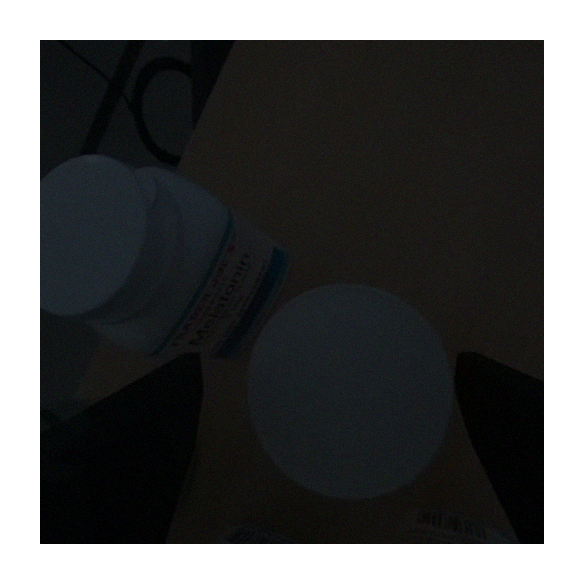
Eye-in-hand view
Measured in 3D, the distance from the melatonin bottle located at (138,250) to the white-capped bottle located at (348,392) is 2.0 inches.
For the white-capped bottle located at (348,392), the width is 1.6 inches.
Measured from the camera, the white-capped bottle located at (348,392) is 3.6 inches away.
